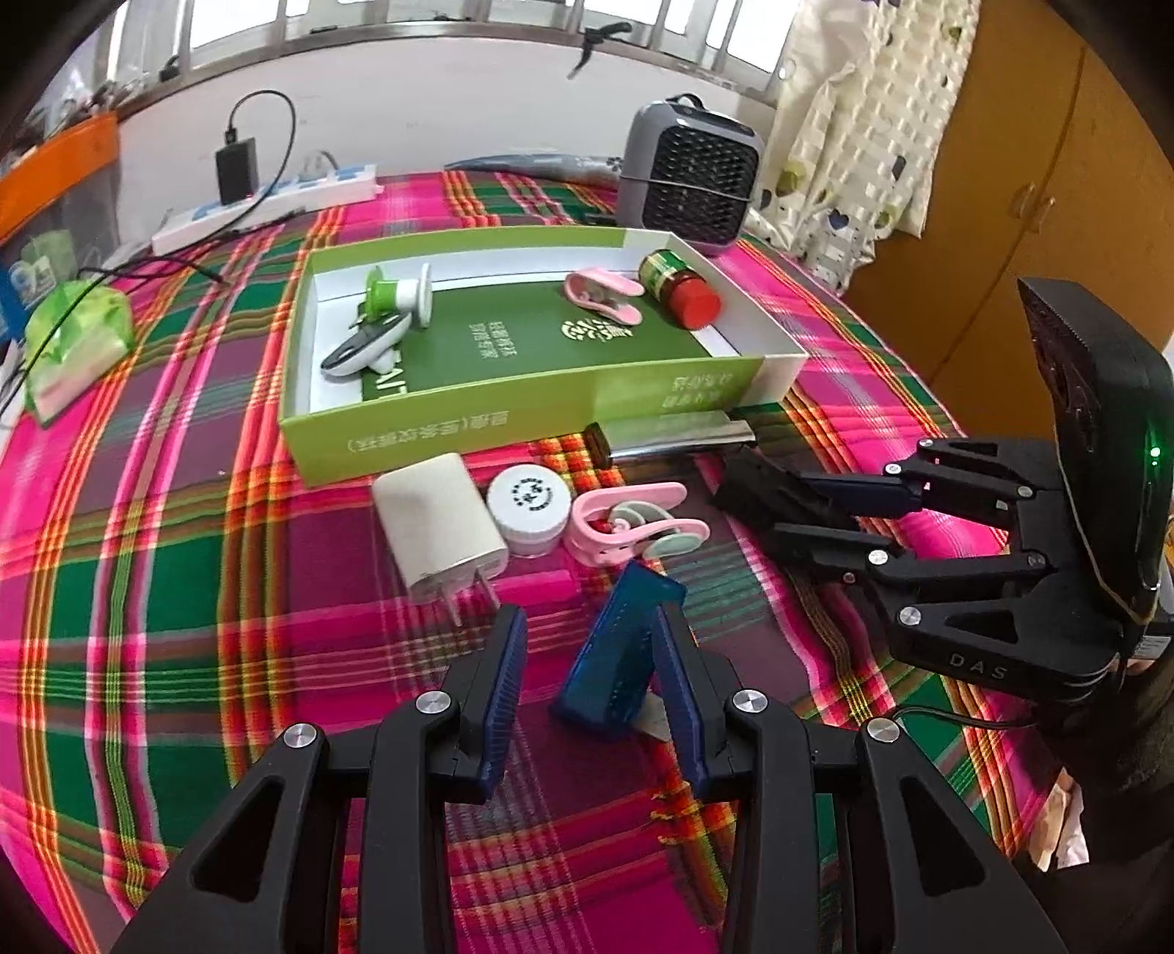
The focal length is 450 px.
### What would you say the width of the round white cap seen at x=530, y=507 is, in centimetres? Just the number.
3

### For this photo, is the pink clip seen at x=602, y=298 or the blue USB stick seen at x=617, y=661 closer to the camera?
blue USB stick

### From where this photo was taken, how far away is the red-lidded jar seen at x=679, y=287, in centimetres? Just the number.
24

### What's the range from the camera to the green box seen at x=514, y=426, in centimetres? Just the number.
17

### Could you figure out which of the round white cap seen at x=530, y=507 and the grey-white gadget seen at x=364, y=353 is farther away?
grey-white gadget

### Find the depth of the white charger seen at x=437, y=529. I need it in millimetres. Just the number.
129

